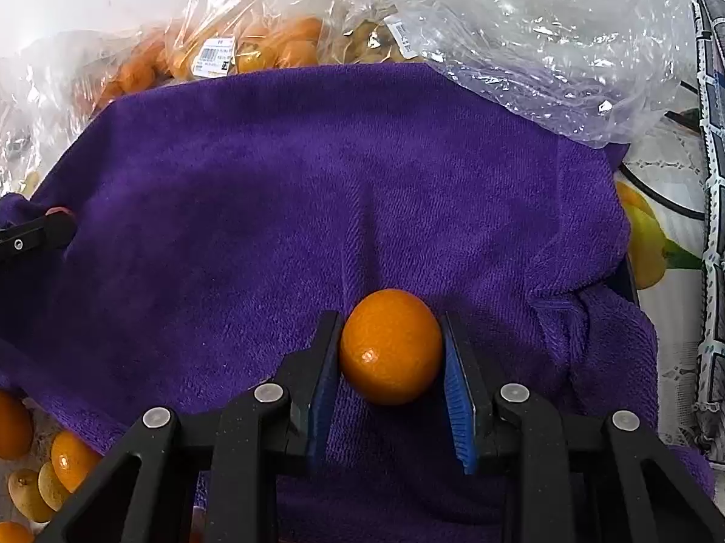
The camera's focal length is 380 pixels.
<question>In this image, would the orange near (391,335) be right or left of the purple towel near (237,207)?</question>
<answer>Right.</answer>
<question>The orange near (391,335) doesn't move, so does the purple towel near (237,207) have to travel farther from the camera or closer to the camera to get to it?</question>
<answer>Closer.</answer>
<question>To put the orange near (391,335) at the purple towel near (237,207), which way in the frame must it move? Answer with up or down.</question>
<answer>Up.</answer>
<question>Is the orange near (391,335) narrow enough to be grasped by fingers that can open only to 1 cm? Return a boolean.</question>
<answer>False</answer>
